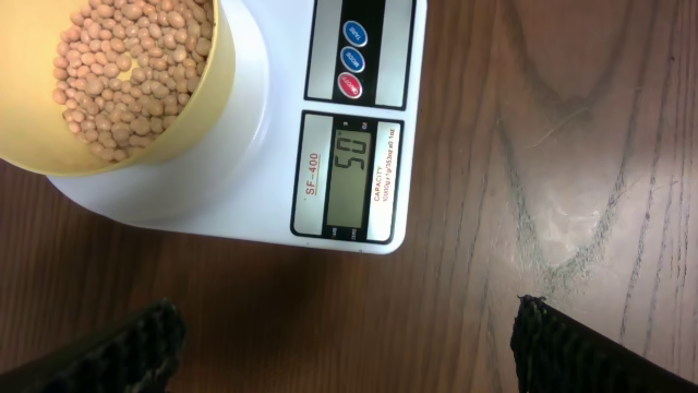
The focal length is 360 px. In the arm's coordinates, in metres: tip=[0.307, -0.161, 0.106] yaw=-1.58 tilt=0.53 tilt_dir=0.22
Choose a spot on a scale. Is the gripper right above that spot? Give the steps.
Scale: pixel (291, 179)
Going straight down, the gripper lands at: (373, 266)
Offset right in the image ≈ -0.043 m
Offset up in the image ≈ 0.049 m
Image right, in the arm's axes = (cos(yaw), sin(yaw)) = (cos(-1.58), sin(-1.58)) = (-0.009, -1.000)
Image up, in the arm's axes = (-sin(yaw), cos(yaw)) = (1.000, -0.009)
Move = offset right × image right + offset up × image up = -0.043 × (-0.009, -1.000) + 0.049 × (1.000, -0.009) = (0.049, 0.043) m
Goal = tip + move = (0.307, -0.161) + (0.049, 0.043) = (0.356, -0.118) m
Distance to move = √(0.049² + 0.043²) = 0.065 m
Lined up (within 0.02 m)? 0.065 ≥ 0.02, so no
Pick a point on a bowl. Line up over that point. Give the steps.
Bowl: pixel (41, 147)
Going straight down, the gripper lands at: (373, 266)
Offset right in the image ≈ -0.145 m
Offset up in the image ≈ 0.058 m
Image right, in the arm's axes = (cos(yaw), sin(yaw)) = (cos(-1.58), sin(-1.58)) = (-0.009, -1.000)
Image up, in the arm's axes = (-sin(yaw), cos(yaw)) = (1.000, -0.009)
Move = offset right × image right + offset up × image up = -0.145 × (-0.009, -1.000) + 0.058 × (1.000, -0.009) = (0.059, 0.144) m
Goal = tip + move = (0.307, -0.161) + (0.059, 0.144) = (0.366, -0.017) m
Distance to move = √(0.059² + 0.144²) = 0.156 m
Lined up before moving (within 0.02 m)? 0.156 ≥ 0.02, so no
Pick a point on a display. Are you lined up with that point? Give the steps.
Display: pixel (352, 141)
Going straight down, the gripper lands at: (373, 266)
Offset right in the image ≈ -0.011 m
Offset up in the image ≈ 0.071 m
Image right, in the arm's axes = (cos(yaw), sin(yaw)) = (cos(-1.58), sin(-1.58)) = (-0.009, -1.000)
Image up, in the arm's axes = (-sin(yaw), cos(yaw)) = (1.000, -0.009)
Move = offset right × image right + offset up × image up = -0.011 × (-0.009, -1.000) + 0.071 × (1.000, -0.009) = (0.071, 0.010) m
Goal = tip + move = (0.307, -0.161) + (0.071, 0.010) = (0.378, -0.151) m
Distance to move = √(0.071² + 0.010²) = 0.072 m
Lined up (within 0.02 m)? 0.072 ≥ 0.02, so no
